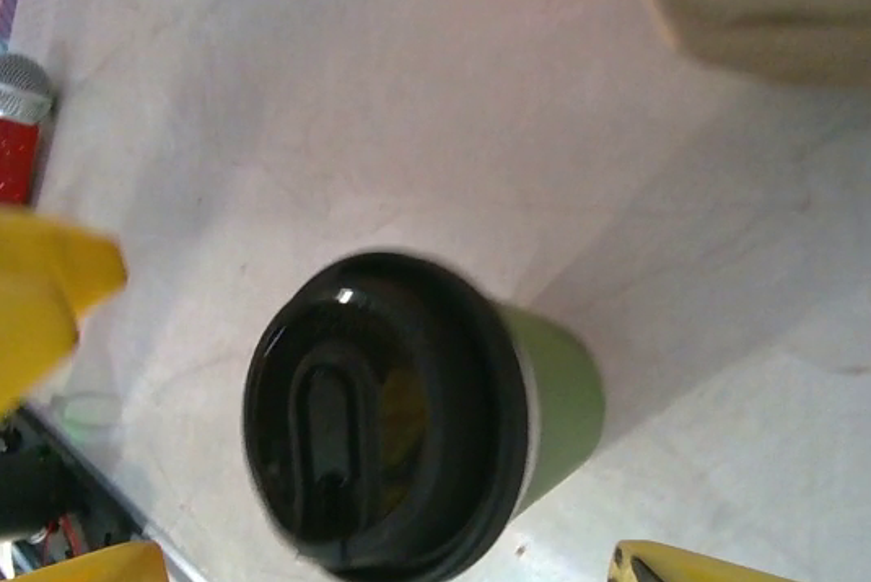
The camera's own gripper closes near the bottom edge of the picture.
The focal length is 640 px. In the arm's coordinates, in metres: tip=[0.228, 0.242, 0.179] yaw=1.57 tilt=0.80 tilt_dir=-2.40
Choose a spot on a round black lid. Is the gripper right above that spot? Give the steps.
Round black lid: pixel (386, 413)
Spot straight below the gripper: (654, 465)
Offset right in the picture: about -0.031 m
Offset up in the picture: about 0.022 m
Picture right, in the arm's axes = (cos(yaw), sin(yaw)) = (cos(1.57), sin(1.57)) = (0.001, 1.000)
Picture up, in the arm's axes = (-sin(yaw), cos(yaw)) = (-1.000, 0.001)
Move = offset right * picture right + offset up * picture up = -0.031 * (0.001, 1.000) + 0.022 * (-1.000, 0.001) = (-0.022, -0.031) m
New position = tip + move = (0.228, 0.242) + (-0.022, -0.031) = (0.206, 0.211) m
Length of the move = sqrt((-0.022)^2 + (-0.031)^2) = 0.038 m
Lined up (within 0.02 m)? 0.038 >= 0.02, so no
